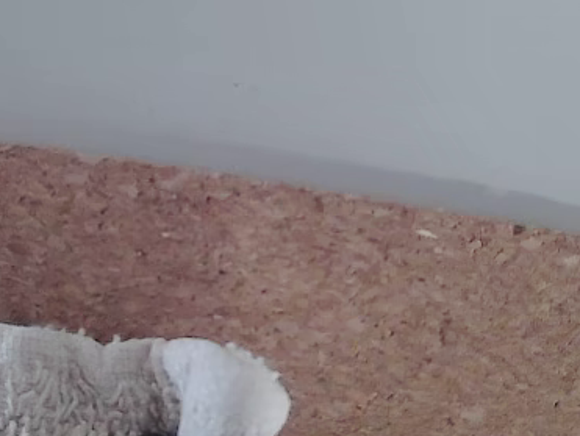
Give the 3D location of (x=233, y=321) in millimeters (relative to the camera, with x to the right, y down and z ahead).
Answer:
(-7, 13, 105)

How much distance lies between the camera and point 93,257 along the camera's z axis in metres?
0.107

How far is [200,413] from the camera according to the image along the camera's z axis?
9.9cm

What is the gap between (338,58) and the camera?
0.356 feet

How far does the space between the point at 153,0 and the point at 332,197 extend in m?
0.036

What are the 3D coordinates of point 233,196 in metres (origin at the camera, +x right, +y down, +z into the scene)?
(-0.007, -0.003, 0.105)

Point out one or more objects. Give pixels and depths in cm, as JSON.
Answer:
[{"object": "towel", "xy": [227, 407], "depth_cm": 9.8}]

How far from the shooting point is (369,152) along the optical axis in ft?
0.354

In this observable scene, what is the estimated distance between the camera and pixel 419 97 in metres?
0.107

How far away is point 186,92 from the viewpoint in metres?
0.110

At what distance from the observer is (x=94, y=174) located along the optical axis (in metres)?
0.107

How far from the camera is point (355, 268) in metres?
0.104

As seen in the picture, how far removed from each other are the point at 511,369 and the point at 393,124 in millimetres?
34

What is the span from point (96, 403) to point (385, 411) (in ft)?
0.119

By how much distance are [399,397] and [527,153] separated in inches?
1.37
